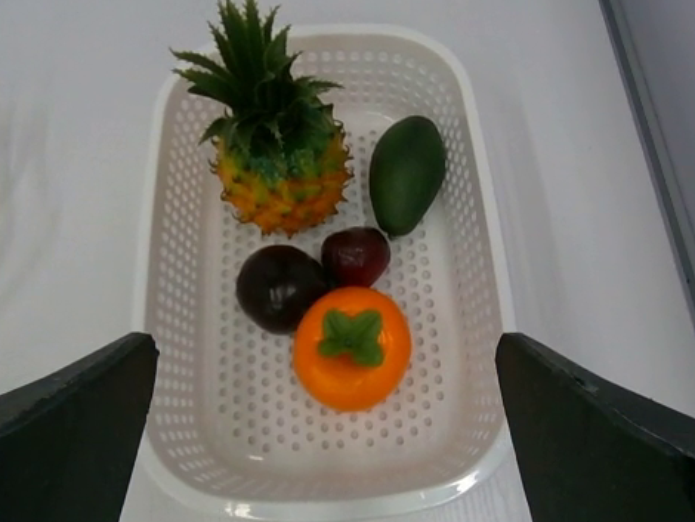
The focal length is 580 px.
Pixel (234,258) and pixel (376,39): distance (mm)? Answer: 208 millimeters
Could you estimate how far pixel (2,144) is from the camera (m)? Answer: 0.528 meters
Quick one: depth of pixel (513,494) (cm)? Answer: 40.1 centimeters
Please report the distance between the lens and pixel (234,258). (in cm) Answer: 47.2 centimeters
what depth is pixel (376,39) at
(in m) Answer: 0.458 meters
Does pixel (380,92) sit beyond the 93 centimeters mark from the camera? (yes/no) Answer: no
